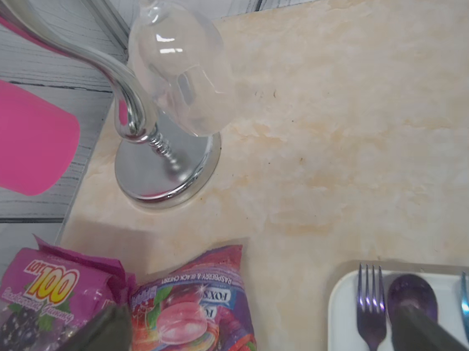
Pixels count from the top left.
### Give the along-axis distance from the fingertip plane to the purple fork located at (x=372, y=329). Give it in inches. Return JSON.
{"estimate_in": 3.3}

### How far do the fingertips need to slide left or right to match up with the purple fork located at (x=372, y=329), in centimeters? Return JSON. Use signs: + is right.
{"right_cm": 10.2}

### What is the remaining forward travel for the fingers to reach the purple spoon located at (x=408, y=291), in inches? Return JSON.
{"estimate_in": 3.7}

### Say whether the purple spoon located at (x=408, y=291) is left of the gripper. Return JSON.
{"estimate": false}

